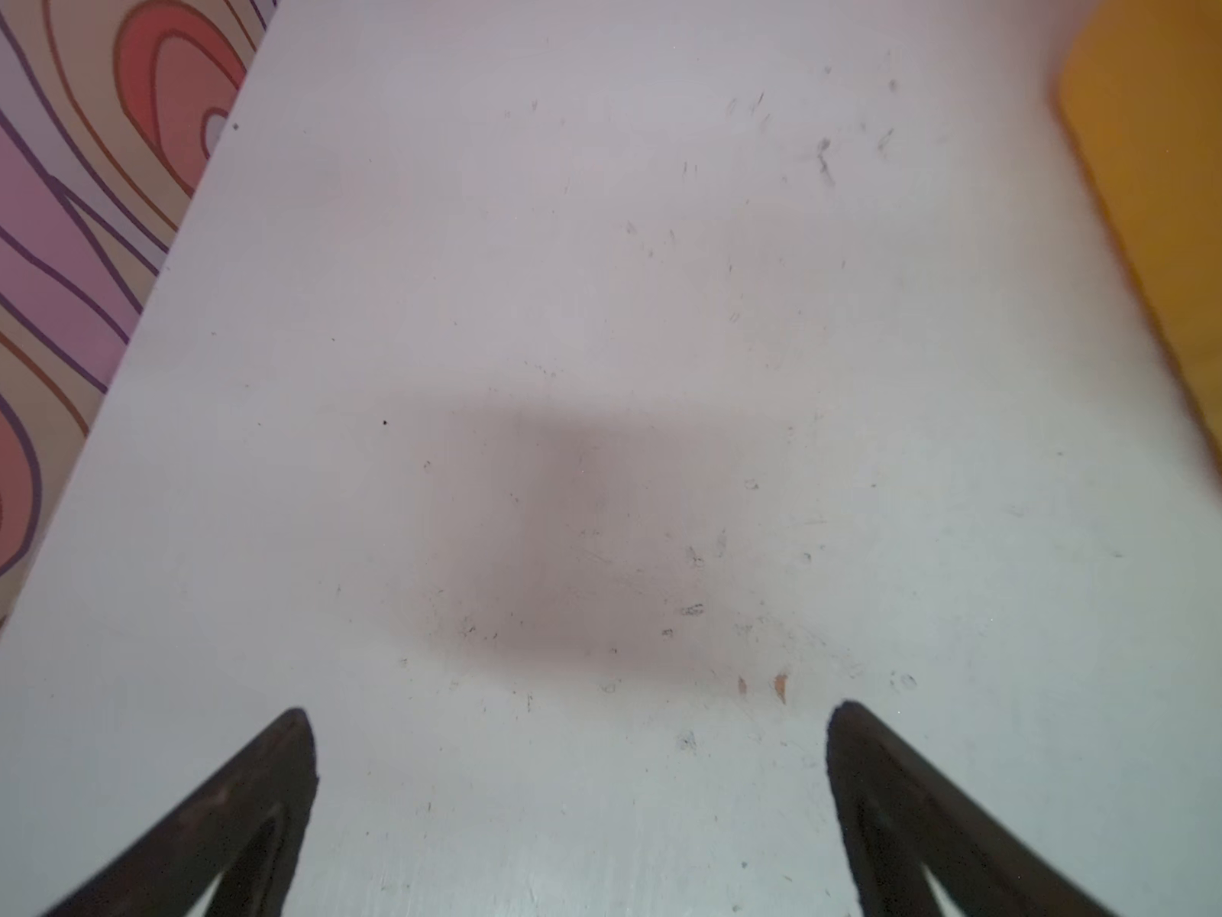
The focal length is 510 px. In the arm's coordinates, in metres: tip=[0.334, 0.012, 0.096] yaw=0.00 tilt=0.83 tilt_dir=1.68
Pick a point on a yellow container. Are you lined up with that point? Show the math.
Yellow container: at (1148, 52)
Spot straight below the gripper: (589, 705)
Error right in the image ≈ 0.194 m
Error up in the image ≈ 0.188 m
Image right, in the arm's axes = (cos(yaw), sin(yaw)) = (cos(0.00), sin(0.00)) = (1.000, 0.000)
Image up, in the arm's axes = (-sin(yaw), cos(yaw)) = (0.000, 1.000)
Move = error right × image right + error up × image up = 0.194 × (1.000, 0.000) + 0.188 × (0.000, 1.000) = (0.194, 0.188) m
Goal = tip + move = (0.334, 0.012) + (0.194, 0.188) = (0.528, 0.200) m
Length of the move = √(0.194² + 0.188²) = 0.270 m
Lined up (within 0.02 m)? 0.270 ≥ 0.02, so no
